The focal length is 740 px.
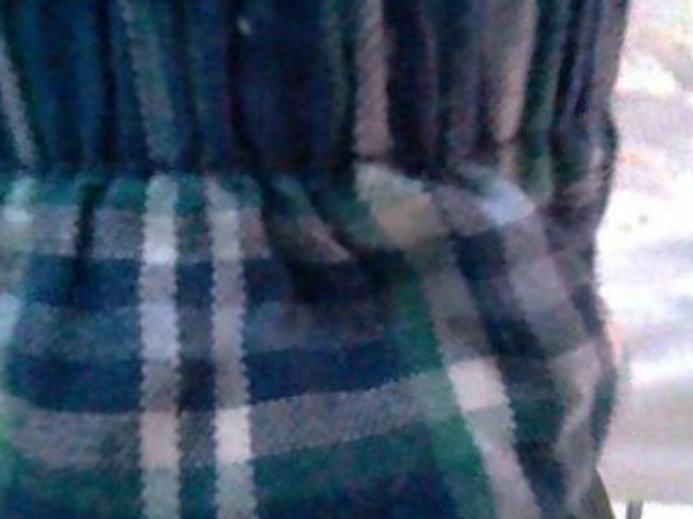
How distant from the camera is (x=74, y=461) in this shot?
0.069 metres

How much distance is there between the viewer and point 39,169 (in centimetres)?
6.4

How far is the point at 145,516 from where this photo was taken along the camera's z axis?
7.0 cm

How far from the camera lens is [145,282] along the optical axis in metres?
0.064

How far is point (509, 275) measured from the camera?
67mm

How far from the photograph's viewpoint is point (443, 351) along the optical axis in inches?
2.63

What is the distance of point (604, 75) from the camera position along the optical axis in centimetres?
7.4

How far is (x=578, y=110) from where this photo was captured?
7.2cm
